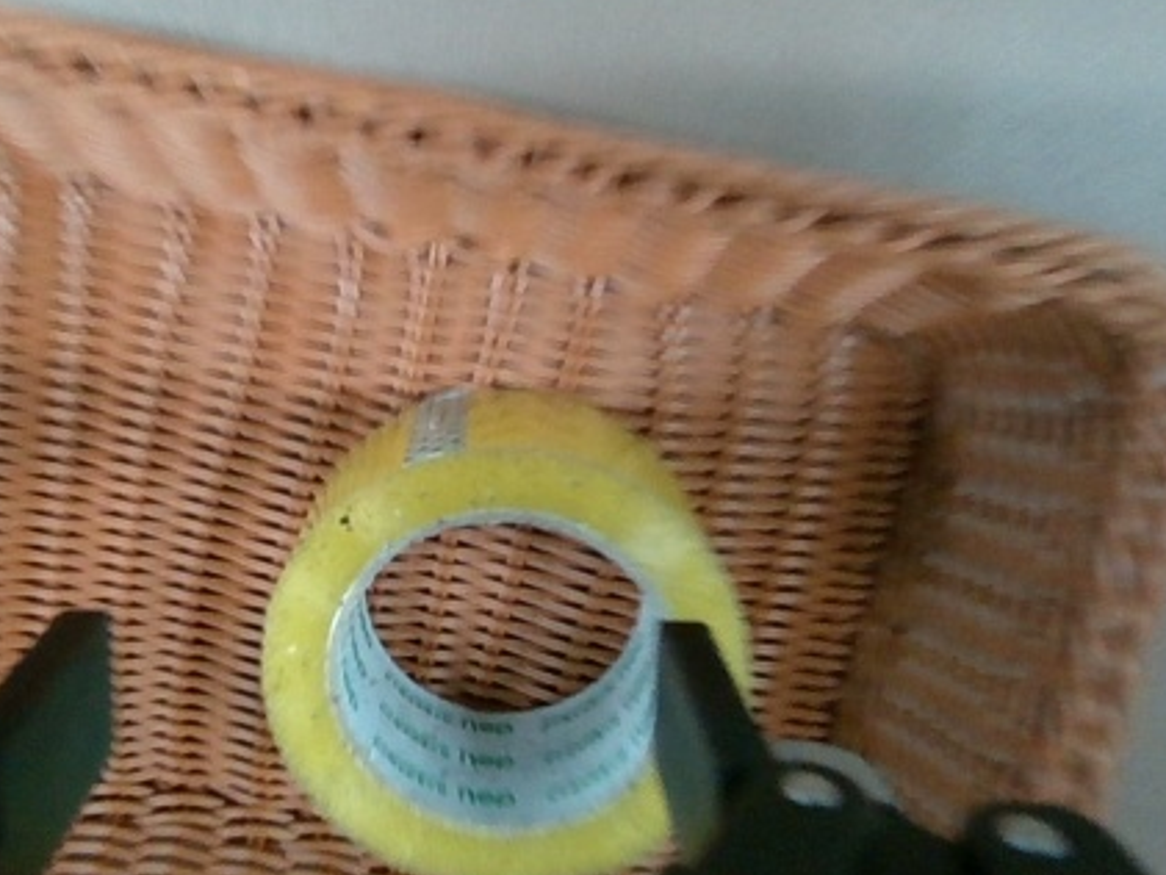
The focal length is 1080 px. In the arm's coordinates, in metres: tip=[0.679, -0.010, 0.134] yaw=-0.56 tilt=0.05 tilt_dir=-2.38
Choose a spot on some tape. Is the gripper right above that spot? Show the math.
Tape: pixel (510, 449)
Going straight down, the gripper lands at: (409, 520)
Gap right in the image ≈ 0.023 m
Gap up in the image ≈ 0.014 m
Image right, in the arm's axes = (cos(yaw), sin(yaw)) = (cos(-0.56), sin(-0.56)) = (0.847, -0.531)
Image up, in the arm's axes = (-sin(yaw), cos(yaw)) = (0.531, 0.847)
Move = gap right × image right + gap up × image up = 0.023 × (0.847, -0.531) + 0.014 × (0.531, 0.847) = (0.027, 0.000) m
Goal = tip + move = (0.679, -0.010) + (0.027, 0.000) = (0.706, -0.010) m
Distance to move = √(0.027² + 0.000²) = 0.027 m
Lined up (within 0.02 m)? 0.027 ≥ 0.02, so no
